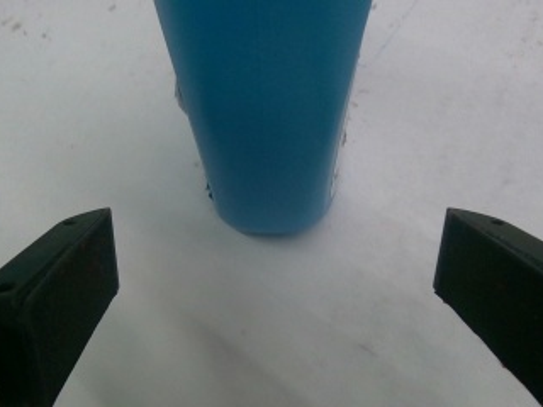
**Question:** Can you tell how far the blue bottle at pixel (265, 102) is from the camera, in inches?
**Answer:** About 3.0 in

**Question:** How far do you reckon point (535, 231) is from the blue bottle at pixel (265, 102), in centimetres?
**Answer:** About 11.2 cm

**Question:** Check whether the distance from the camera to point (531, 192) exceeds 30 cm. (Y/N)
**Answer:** N

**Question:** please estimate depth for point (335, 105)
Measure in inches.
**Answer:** About 3.3 in

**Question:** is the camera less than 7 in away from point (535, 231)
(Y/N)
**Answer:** Y

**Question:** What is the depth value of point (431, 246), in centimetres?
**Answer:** About 13.2 cm

